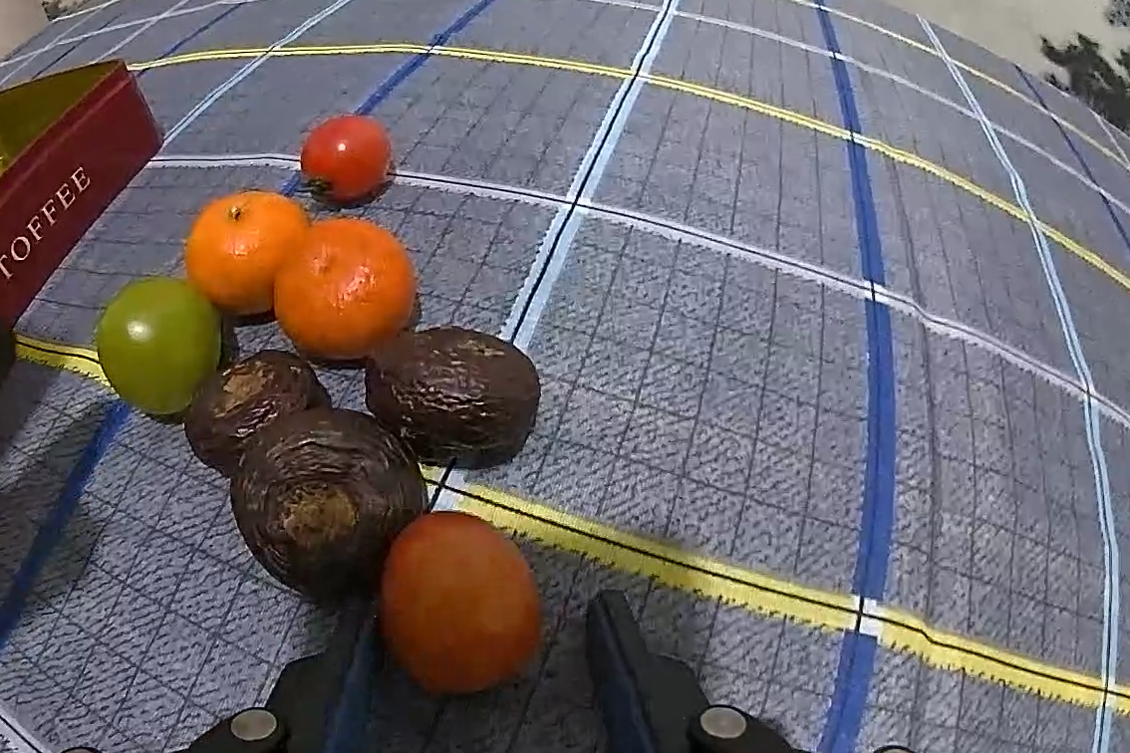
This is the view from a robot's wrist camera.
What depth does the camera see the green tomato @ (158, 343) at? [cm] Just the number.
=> 13.7
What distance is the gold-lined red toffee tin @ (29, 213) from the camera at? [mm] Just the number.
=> 180
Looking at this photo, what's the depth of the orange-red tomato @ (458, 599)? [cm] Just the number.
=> 10.2
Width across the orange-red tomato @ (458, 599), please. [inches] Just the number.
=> 1.1
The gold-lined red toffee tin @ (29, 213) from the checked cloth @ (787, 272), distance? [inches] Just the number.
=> 11.0
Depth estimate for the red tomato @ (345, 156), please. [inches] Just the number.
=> 7.1
